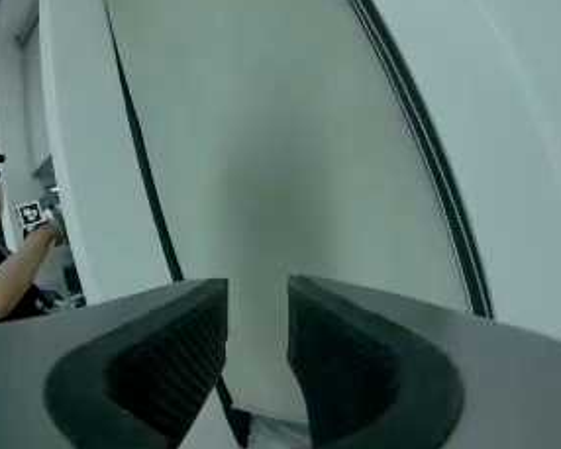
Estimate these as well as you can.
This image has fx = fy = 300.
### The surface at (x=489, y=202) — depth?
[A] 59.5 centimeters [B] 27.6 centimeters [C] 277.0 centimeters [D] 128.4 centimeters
B

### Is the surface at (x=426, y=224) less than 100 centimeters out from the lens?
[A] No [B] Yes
B

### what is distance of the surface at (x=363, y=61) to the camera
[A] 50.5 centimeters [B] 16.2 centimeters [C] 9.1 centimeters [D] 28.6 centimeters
A

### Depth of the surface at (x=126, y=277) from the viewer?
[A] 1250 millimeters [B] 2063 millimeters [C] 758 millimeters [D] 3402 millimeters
C

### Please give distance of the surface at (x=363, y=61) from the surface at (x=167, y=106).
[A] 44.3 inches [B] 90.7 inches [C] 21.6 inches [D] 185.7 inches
C

